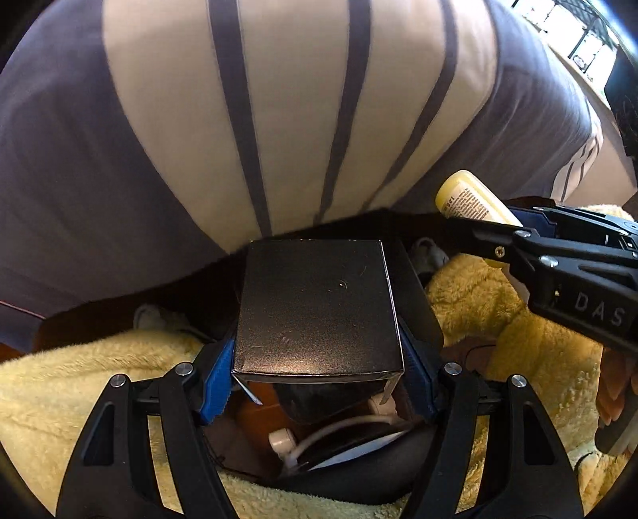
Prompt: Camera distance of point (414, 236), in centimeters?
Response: roughly 52.2 centimeters

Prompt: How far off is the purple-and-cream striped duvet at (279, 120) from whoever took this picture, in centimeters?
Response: roughly 9.7 centimeters

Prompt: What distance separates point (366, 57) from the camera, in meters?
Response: roughly 0.075 meters

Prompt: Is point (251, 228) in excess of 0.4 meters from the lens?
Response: nope

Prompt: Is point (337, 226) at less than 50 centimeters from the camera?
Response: yep

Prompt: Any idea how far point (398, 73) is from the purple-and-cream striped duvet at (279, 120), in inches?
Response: roughly 2.4 inches

